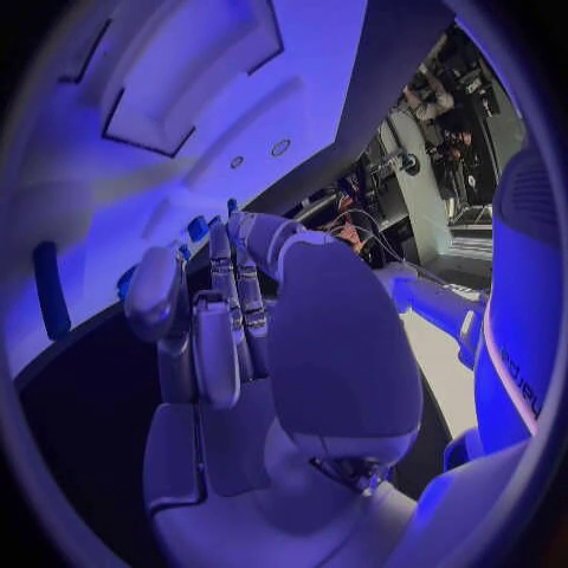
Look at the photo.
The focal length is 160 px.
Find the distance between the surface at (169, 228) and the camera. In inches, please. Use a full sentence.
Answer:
From the lens, the surface at (169, 228) is about 6.0 in away.
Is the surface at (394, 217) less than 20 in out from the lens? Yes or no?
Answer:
No.
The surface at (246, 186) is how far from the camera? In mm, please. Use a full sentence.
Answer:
The range from the camera to the surface at (246, 186) is 193 mm.
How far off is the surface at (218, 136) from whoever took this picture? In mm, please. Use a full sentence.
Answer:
From where the picture was taken, the surface at (218, 136) is about 88 mm away.
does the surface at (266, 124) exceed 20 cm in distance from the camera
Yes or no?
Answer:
No.
